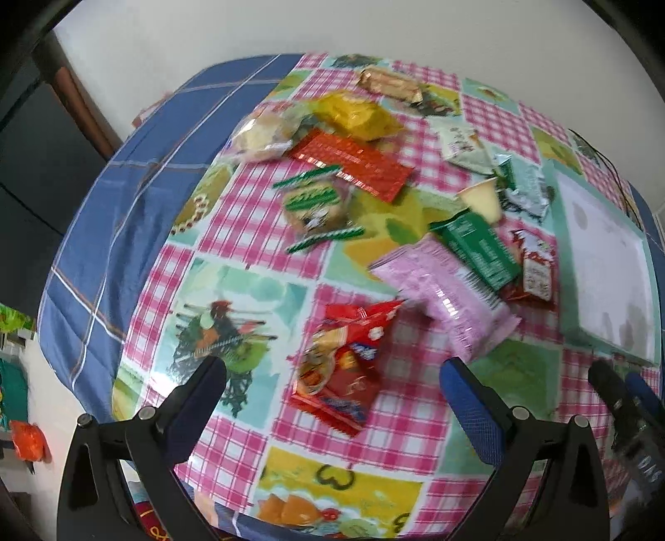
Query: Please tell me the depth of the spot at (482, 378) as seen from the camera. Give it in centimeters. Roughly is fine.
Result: 17 centimeters
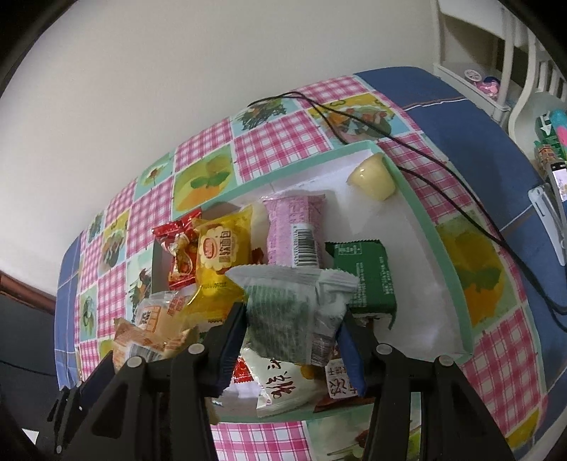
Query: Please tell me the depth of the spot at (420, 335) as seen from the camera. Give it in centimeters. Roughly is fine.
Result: 15 centimeters
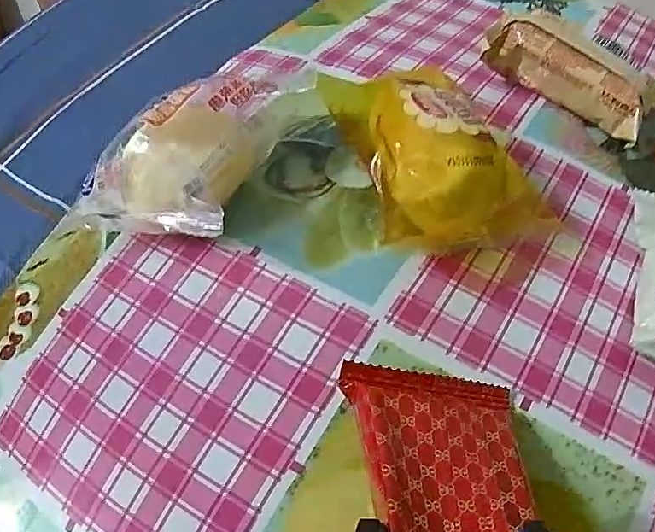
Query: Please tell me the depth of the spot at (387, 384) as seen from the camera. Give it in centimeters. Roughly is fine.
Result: 15 centimeters
